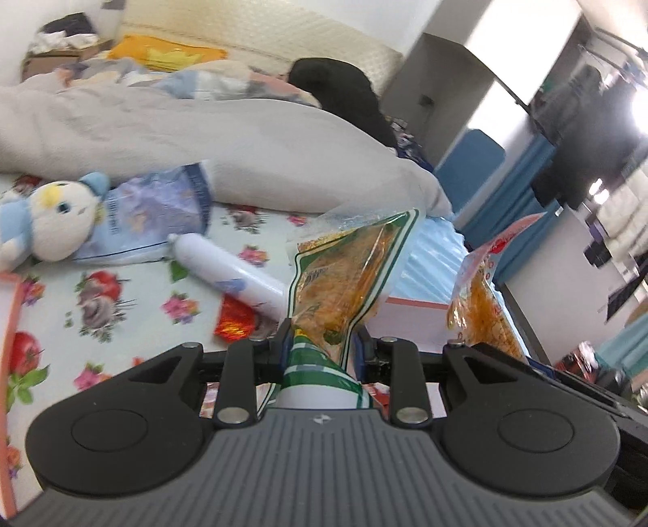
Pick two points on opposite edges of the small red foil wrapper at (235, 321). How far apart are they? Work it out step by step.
Physical size ≈ 5.8 cm
Opposite edges: (218, 316), (256, 327)
Size in pixels = √((256 − 218)² + (327 − 316)²) = 40 px
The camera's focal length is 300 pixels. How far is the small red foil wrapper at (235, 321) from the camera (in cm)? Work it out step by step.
Depth = focal length × physical size / size in pixels = 300 × 5.8 / 40 = 43.5 cm
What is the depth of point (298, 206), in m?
0.69
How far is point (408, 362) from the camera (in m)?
0.09
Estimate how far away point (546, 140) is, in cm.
175.2
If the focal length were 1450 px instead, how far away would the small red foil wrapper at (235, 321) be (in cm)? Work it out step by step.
Depth = focal length × physical size / size in pixels = 1450 × 5.8 / 40 = 210.2 cm
